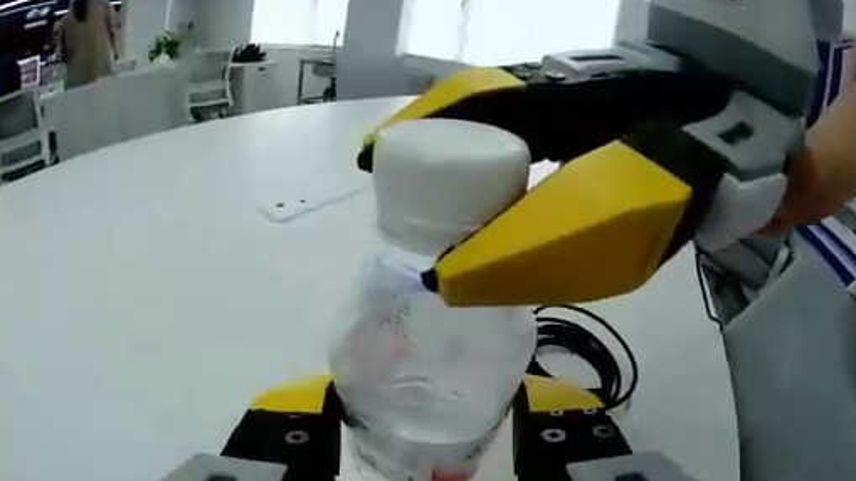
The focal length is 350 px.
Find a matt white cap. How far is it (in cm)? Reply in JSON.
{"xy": [451, 167], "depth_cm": 6.0}
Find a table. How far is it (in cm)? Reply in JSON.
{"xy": [132, 313], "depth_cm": 23.3}
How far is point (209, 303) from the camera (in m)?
0.274
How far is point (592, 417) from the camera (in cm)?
7.6
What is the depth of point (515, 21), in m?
2.316
